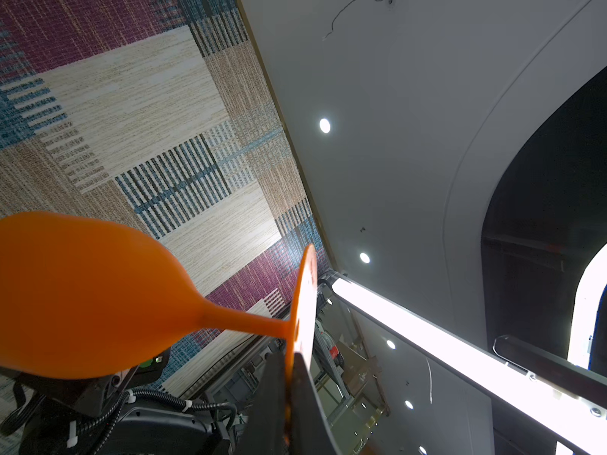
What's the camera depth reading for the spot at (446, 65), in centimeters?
134 cm

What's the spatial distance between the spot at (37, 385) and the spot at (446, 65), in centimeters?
174 cm

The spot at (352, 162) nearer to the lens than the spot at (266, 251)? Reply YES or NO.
NO

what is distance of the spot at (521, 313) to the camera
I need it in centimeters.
229 cm

